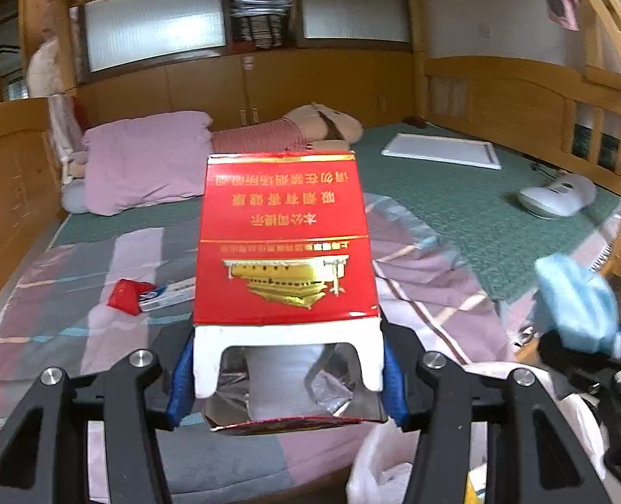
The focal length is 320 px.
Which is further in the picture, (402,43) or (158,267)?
(402,43)

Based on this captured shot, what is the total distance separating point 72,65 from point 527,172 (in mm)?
2035

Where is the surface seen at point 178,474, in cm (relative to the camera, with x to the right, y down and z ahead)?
(-14.5, 26.6, 28.1)

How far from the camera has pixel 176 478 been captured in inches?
10.90

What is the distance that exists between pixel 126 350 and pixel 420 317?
470 millimetres

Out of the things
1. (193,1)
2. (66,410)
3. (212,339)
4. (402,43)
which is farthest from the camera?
(402,43)

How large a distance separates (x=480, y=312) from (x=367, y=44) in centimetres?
167.3

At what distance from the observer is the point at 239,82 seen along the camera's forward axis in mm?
1374

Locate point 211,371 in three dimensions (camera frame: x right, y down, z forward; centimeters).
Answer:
(-2.7, 3.5, 8.3)

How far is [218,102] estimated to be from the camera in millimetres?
1383

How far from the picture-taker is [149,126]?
102.9 cm

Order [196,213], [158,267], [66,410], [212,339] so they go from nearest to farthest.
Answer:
[66,410] < [212,339] < [158,267] < [196,213]

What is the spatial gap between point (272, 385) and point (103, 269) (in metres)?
0.710

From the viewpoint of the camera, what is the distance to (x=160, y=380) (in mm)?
73

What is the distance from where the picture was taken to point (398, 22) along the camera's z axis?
59.71 inches

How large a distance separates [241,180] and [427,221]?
726 millimetres

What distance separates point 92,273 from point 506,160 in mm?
1518

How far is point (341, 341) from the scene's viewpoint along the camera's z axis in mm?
89

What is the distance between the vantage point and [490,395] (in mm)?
70

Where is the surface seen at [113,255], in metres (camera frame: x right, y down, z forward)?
(-0.480, 0.019, 0.675)

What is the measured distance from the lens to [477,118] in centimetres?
138.3

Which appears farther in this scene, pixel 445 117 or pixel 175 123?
pixel 445 117
